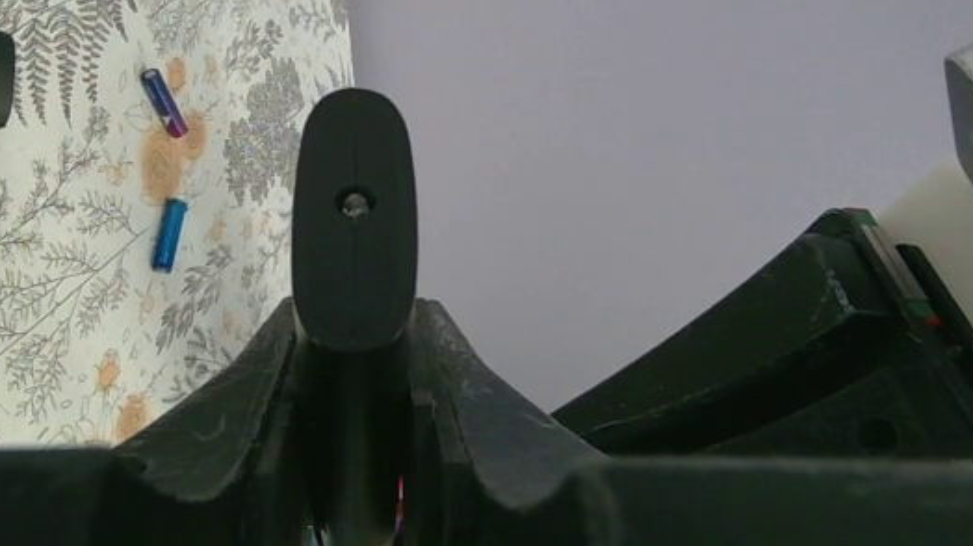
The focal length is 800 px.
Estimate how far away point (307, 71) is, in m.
0.668
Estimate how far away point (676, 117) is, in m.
0.754
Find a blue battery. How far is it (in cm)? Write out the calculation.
Position in the image: (175, 207)
Endpoints: (160, 269), (177, 199)
Apparent size = sqrt((177 - 160)**2 + (269 - 199)**2) = 72 px
True size ~ 4.1 cm
Distance = focal length * true size / apparent size = 800 * 4.1 / 72 = 45.6 cm
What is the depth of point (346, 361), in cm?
9.0
